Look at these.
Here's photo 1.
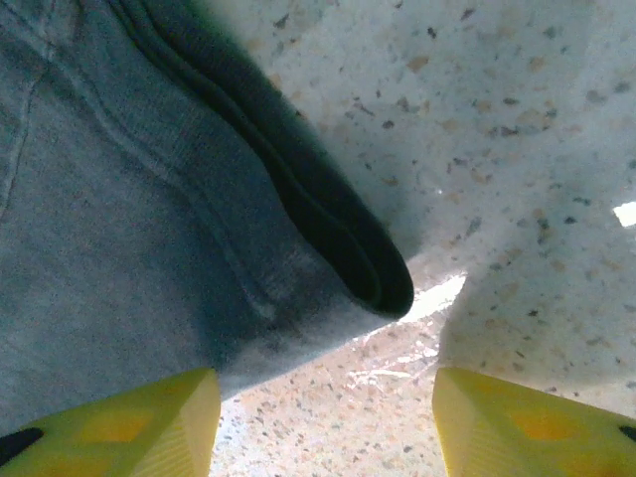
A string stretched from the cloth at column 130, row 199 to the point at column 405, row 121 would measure seven centimetres.
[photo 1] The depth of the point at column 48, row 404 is seventeen centimetres.
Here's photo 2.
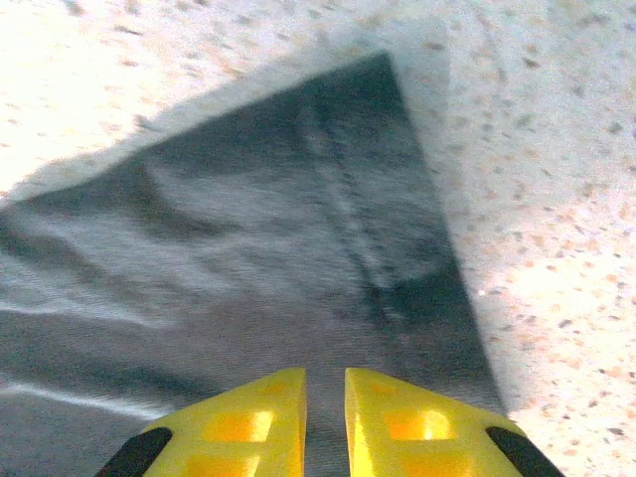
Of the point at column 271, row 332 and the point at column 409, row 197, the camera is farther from the point at column 271, row 332.
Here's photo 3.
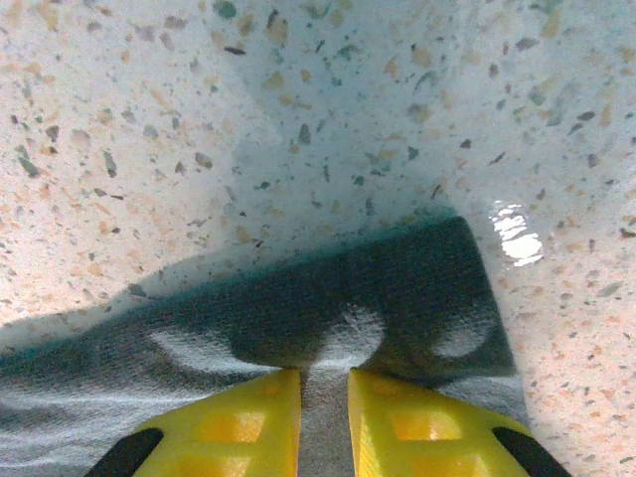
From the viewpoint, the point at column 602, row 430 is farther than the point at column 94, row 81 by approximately three centimetres.
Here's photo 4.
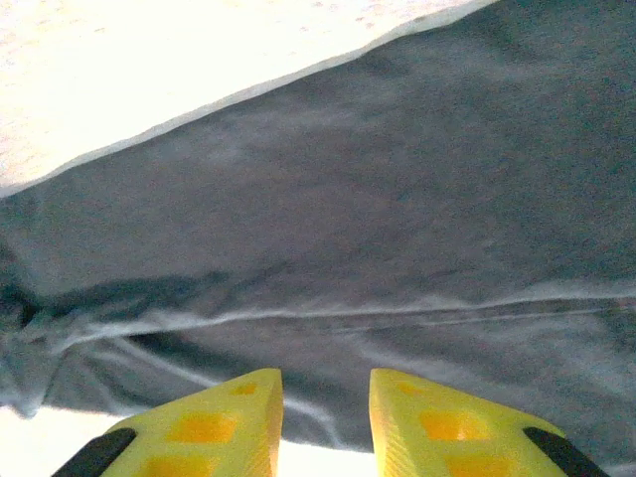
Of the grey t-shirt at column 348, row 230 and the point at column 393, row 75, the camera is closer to the point at column 393, row 75.
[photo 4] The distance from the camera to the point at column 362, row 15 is eighteen centimetres.
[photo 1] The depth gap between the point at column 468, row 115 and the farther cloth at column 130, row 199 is three centimetres.
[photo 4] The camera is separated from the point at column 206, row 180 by twenty-five centimetres.
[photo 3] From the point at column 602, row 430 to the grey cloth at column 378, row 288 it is seven centimetres.
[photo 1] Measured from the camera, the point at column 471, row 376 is eight centimetres away.
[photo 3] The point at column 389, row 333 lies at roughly eight centimetres from the camera.
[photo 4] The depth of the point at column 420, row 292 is twenty-one centimetres.
